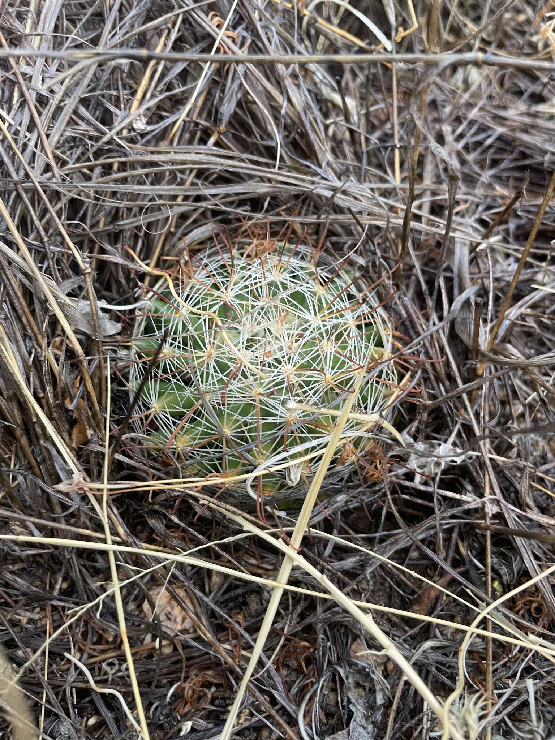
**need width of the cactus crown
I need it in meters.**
The span of the cactus crown from edge to edge is 0.068 m.

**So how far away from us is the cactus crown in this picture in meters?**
From where the picture was taken, the cactus crown is about 0.190 m away.

